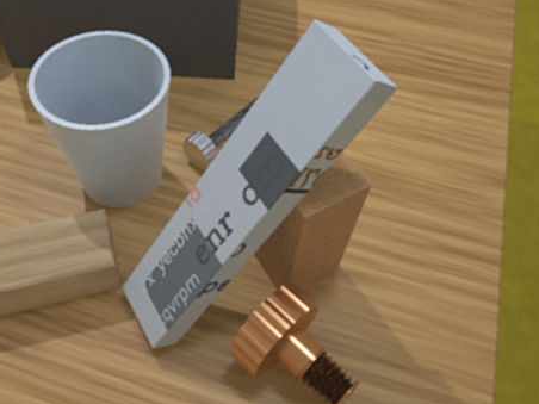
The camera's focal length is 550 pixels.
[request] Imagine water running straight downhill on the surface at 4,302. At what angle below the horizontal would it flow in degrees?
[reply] 90
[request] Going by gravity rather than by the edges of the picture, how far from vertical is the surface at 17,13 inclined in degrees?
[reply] 0
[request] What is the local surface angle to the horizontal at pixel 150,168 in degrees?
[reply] 82
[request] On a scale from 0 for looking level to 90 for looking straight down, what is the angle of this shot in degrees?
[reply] 55
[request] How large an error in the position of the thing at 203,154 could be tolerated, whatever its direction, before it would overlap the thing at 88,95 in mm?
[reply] 15
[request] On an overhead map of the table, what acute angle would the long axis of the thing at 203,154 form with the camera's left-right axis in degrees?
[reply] 49
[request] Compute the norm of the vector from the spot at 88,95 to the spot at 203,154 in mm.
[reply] 79
